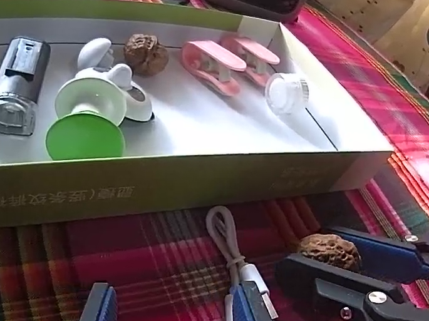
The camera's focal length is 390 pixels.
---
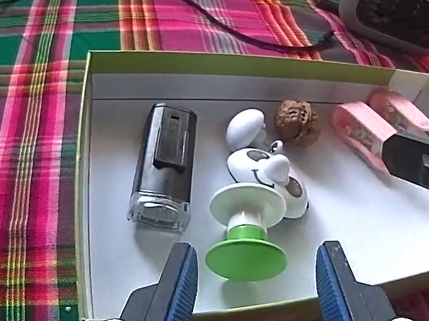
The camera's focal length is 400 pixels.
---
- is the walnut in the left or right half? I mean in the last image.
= right
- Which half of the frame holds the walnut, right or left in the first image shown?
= left
